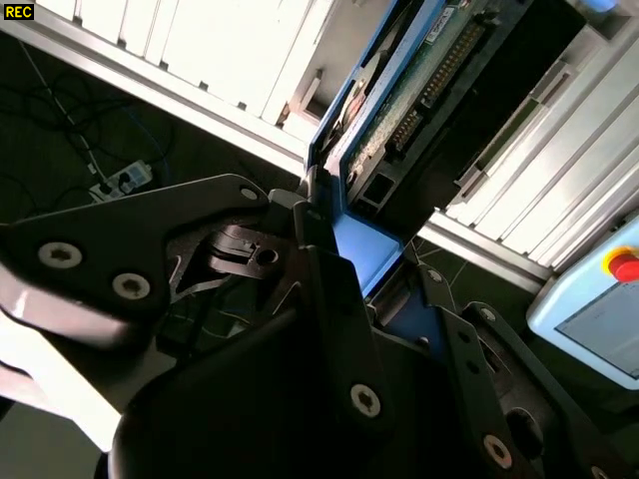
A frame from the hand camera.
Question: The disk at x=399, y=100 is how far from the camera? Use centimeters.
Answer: 13 centimetres

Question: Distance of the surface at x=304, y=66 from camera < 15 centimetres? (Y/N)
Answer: N

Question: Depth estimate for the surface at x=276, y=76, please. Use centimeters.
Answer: 37 centimetres

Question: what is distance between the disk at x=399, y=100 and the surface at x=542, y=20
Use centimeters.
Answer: 5 centimetres

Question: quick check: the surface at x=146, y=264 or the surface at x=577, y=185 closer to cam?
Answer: the surface at x=146, y=264

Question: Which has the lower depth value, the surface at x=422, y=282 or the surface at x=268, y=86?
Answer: the surface at x=422, y=282

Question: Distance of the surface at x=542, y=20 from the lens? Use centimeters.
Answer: 10 centimetres

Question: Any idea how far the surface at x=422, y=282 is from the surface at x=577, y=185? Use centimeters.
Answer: 39 centimetres

